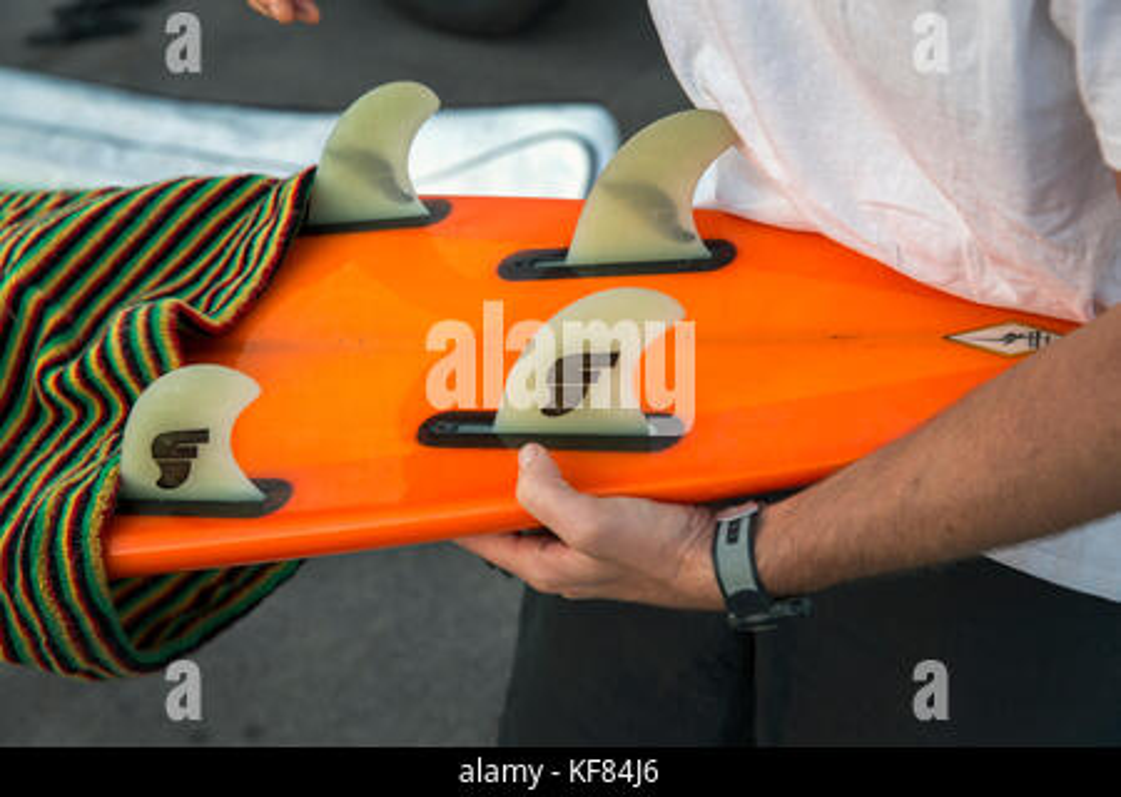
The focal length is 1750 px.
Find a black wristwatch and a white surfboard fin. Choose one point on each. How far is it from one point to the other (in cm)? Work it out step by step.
Black wristwatch: pixel (748, 576), depth ~ 95.6 cm
White surfboard fin: pixel (576, 382), depth ~ 99.5 cm
Difference across the image ~ 14.2 cm
Depth difference = 99.5 - 95.6 = 3.9 cm
Straight-line distance = sqrt(difference across the image**2 + depth difference**2) = sqrt(14.2**2 + 3.9**2) = 14.7 cm
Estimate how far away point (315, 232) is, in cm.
117.4
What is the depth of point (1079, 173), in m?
0.866
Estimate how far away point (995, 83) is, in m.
0.828
